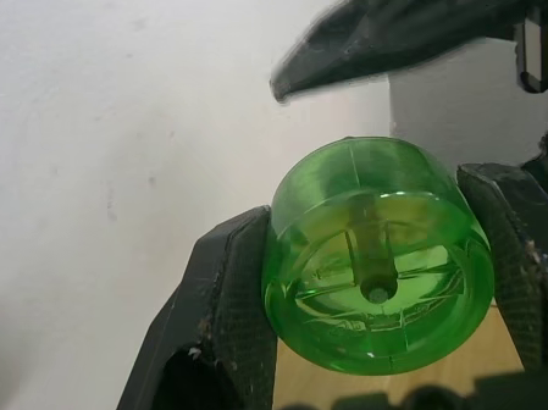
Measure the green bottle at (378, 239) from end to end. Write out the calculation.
Actual size ≈ 4.7 cm
Endpoints: (378, 138), (378, 374)
Size in the image = 374 - 138 = 236 px
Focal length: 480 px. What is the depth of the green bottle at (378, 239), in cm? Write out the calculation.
Distance = focal length · actual size / size in the image = 480 · 4.7 / 236 = 9.6 cm
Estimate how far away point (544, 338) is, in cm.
6.8
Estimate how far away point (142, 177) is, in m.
0.271
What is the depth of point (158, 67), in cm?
27.0
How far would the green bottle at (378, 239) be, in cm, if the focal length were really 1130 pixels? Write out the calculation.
Distance = focal length · actual size / size in the image = 1130 · 4.7 / 236 = 22.5 cm
